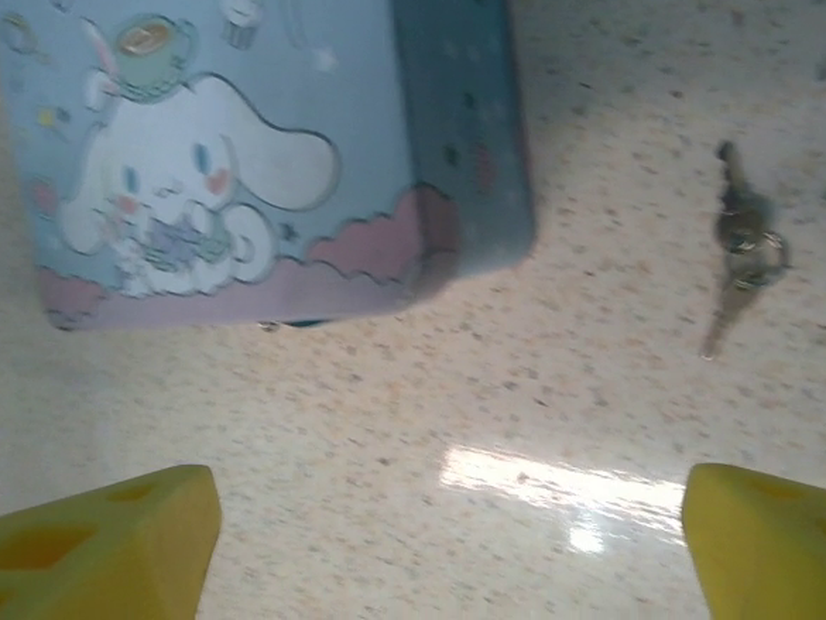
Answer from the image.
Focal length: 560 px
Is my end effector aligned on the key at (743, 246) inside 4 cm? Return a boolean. false
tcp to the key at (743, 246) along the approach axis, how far Roughly 74 mm ahead of the tips.
